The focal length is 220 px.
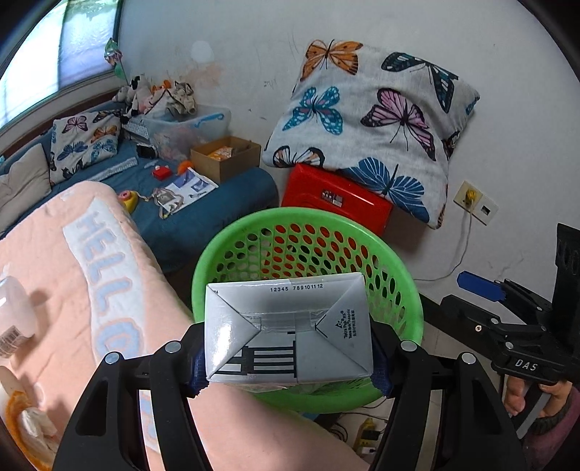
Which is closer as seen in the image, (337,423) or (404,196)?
(404,196)

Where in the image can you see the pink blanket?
(54,274)

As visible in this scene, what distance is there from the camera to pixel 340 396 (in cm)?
15.6

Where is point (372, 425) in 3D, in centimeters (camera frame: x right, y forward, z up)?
(31.2, 59.9, -67.6)

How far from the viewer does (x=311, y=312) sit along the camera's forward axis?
80 millimetres

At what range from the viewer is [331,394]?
160 millimetres

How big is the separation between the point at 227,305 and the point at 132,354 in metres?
0.155

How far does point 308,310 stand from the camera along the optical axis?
80mm

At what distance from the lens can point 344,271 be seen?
366mm

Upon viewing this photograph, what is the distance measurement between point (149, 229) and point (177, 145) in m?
0.472

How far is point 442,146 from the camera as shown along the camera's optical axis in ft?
1.506

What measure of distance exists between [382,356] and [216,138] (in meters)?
1.159

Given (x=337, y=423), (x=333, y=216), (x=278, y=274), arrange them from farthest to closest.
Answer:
(x=337, y=423)
(x=278, y=274)
(x=333, y=216)

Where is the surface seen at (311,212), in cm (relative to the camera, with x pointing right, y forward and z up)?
(3.3, 33.1, 5.1)

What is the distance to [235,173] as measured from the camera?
0.914 metres

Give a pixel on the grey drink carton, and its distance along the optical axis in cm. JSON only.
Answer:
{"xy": [288, 332], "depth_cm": 7.8}

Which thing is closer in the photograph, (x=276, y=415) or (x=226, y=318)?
(x=226, y=318)

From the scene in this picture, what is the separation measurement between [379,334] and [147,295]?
216 millimetres

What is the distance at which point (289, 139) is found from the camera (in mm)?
604
